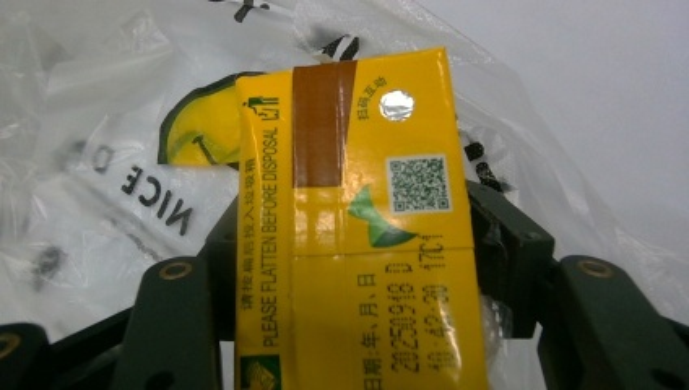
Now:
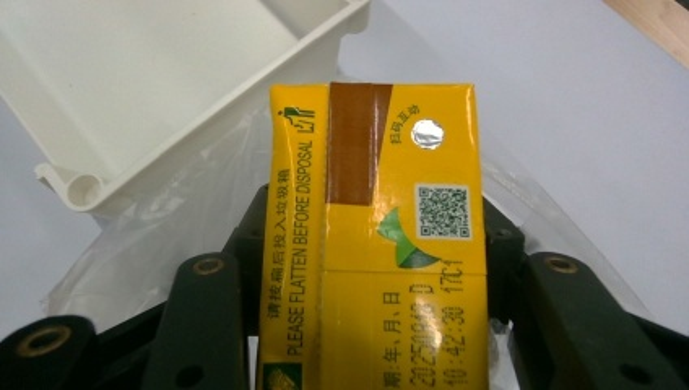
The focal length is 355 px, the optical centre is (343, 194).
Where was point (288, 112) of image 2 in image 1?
moved
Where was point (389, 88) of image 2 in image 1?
moved
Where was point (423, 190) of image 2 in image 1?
moved
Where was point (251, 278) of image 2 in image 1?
on the gripper
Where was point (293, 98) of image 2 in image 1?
moved
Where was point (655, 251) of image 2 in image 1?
[550, 34]
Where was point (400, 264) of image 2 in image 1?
moved
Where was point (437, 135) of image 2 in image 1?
moved
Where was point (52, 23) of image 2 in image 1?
out of view
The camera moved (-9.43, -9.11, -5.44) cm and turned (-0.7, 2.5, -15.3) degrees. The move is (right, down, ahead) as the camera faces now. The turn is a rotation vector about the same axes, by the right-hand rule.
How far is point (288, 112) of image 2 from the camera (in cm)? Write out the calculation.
Match in image 1: it moved, so can't triangulate
Depth by eye ~ 8.0 cm
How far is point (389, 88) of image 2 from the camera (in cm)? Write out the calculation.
Match in image 1: it moved, so can't triangulate
Depth by eye ~ 7.9 cm
